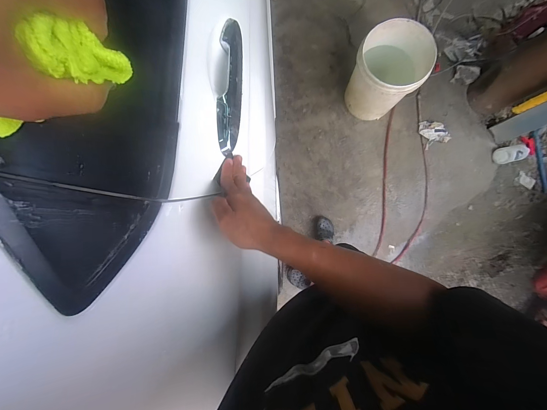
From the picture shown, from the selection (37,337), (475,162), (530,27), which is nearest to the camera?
(37,337)

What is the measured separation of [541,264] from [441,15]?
145.6 cm

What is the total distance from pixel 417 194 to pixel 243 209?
1.309 m

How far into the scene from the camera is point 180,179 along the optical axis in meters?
0.340

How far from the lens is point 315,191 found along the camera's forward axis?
4.565 ft

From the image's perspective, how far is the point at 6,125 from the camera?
0.150 metres

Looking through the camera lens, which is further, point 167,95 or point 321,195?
point 321,195

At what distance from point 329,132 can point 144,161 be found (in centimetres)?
126.8

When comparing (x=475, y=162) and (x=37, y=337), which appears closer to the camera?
(x=37, y=337)

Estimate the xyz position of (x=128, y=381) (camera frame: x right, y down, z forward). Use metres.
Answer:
(-0.157, 0.190, 0.264)

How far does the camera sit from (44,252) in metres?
0.211

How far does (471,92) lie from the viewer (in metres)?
1.368

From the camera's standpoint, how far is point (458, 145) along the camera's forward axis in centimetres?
136.0

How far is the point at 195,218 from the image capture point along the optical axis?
0.358m

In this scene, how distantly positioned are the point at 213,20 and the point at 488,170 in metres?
1.630

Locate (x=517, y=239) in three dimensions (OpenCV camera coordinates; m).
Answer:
(1.369, 0.193, 1.371)

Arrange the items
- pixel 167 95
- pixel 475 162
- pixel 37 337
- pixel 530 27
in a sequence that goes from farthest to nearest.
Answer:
pixel 475 162 → pixel 530 27 → pixel 167 95 → pixel 37 337

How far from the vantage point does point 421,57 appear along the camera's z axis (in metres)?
1.075

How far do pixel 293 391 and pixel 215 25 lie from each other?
0.537 m

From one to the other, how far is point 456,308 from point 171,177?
1.238ft

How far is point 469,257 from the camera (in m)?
1.393

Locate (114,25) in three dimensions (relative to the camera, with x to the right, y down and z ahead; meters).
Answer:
(-0.192, -0.216, 0.294)

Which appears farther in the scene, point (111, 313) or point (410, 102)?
point (410, 102)
